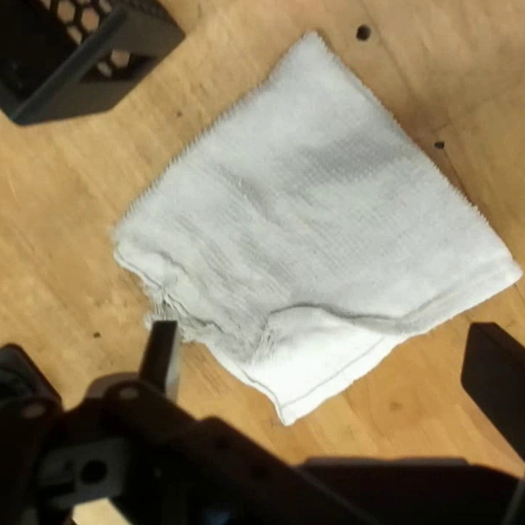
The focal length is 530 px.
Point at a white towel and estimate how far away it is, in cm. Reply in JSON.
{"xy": [302, 239], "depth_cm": 38.1}
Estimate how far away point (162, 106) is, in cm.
37.9
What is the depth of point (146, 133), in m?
0.387
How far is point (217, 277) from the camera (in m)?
0.398
